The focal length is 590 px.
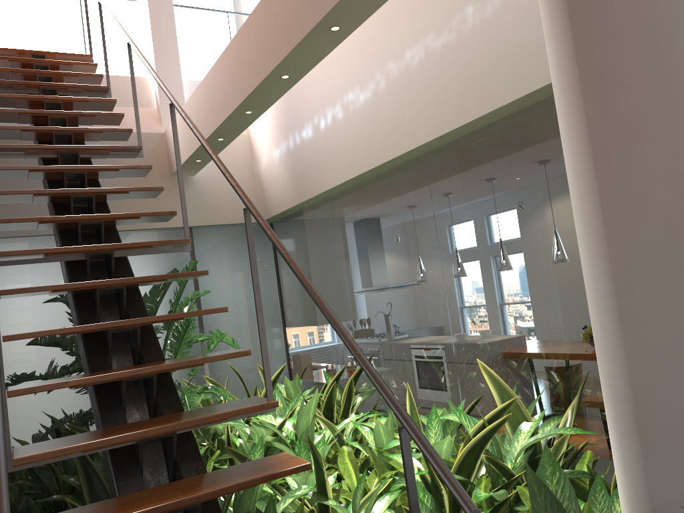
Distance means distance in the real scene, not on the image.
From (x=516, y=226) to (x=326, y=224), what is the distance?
6.44 feet

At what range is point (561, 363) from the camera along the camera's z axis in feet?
9.02

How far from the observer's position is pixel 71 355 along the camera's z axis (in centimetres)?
349

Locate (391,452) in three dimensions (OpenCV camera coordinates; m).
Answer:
(0.24, 0.93, 2.82)

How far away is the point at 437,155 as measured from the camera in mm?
3394

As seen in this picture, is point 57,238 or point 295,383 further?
point 295,383

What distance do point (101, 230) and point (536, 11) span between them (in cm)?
215

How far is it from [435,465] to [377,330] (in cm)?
287

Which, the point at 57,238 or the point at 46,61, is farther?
the point at 46,61

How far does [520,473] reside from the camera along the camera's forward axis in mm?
2263

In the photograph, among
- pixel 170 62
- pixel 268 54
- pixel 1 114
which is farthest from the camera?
pixel 170 62

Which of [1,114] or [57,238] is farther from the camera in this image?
[1,114]

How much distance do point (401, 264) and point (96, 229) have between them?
183 centimetres

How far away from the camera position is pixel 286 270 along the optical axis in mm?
5350

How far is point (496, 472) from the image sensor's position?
2.28 metres

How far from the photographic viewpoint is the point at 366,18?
2.64 metres

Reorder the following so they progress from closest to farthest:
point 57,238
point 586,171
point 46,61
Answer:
point 586,171
point 57,238
point 46,61

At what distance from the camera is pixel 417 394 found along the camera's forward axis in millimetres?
3753

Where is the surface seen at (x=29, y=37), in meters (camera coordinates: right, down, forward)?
(-3.14, -2.21, 5.95)

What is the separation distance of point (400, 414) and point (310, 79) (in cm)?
343

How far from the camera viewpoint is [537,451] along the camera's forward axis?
2.32m

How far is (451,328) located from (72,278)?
2.02 meters

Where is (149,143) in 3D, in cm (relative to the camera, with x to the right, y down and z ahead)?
(-163, -96, 502)
